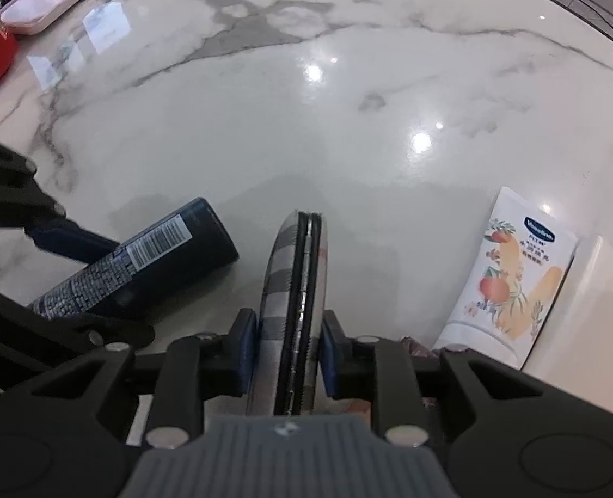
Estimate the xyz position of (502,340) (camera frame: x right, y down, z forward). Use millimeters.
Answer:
(84, 40, 159)

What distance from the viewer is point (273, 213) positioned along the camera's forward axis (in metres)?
0.219

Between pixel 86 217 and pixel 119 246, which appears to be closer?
pixel 119 246

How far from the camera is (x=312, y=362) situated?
0.116 metres

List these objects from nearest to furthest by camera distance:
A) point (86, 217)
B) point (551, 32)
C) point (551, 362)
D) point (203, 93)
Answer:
1. point (551, 362)
2. point (86, 217)
3. point (203, 93)
4. point (551, 32)

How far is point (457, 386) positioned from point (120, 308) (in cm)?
14.8

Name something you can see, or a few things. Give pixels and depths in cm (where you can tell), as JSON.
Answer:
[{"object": "white lid", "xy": [593, 324], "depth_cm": 15.7}, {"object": "white lotion tube", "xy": [512, 276], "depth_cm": 17.7}, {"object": "marble table", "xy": [294, 102], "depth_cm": 25.0}, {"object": "plaid glasses case", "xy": [294, 292]}]

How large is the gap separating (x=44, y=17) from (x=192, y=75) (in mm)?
204

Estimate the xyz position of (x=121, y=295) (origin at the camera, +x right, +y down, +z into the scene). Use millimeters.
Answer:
(-83, 22, 169)

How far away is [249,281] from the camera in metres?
0.204

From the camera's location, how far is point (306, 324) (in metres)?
0.118

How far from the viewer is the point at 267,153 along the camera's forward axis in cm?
23.5

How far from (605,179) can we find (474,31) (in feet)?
0.524

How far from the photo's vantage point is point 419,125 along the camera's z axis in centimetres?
24.1

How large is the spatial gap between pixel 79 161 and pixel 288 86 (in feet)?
0.494

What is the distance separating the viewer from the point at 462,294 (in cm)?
18.2

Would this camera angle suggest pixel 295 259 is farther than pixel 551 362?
No

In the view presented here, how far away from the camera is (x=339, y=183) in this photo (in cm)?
22.5
